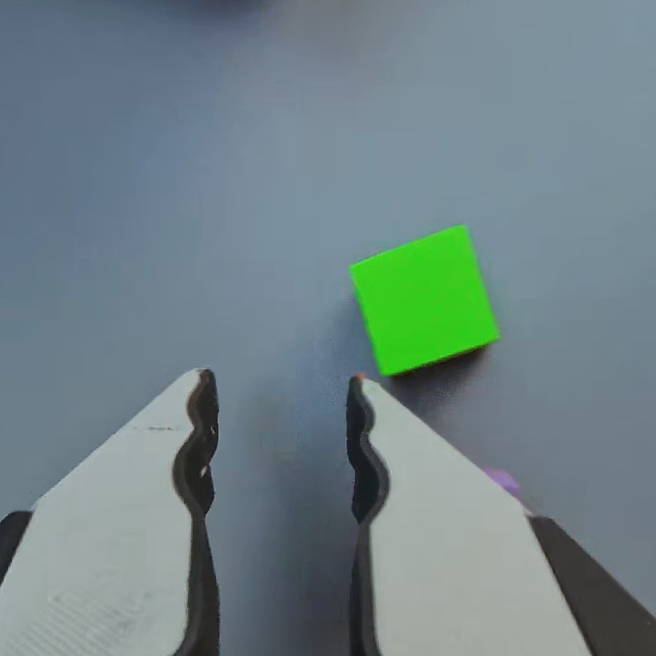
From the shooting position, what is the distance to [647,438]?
0.503 feet

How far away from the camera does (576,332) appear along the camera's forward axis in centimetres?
15.8

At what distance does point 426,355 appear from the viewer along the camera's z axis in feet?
0.456

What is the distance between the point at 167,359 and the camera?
0.574 ft

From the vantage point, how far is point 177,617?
0.071m

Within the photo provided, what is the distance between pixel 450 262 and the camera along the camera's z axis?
0.460 ft

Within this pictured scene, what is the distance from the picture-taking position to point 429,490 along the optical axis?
0.320 feet

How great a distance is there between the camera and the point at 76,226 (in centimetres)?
18.2
